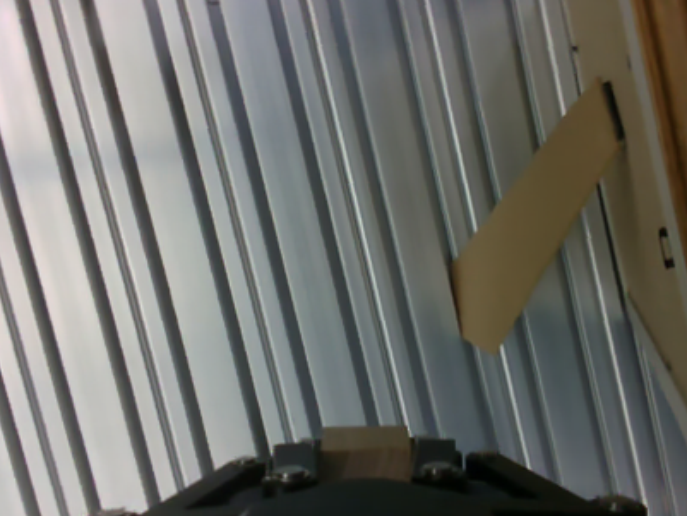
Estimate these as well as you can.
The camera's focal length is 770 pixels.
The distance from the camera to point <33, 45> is 51.9 cm.
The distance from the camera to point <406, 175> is 54.0 cm.
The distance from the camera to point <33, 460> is 54.4 cm.
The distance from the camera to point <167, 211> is 53.4 cm.
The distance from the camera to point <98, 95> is 52.5 cm.
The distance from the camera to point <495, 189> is 54.3 cm.
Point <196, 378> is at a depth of 54.5 cm.
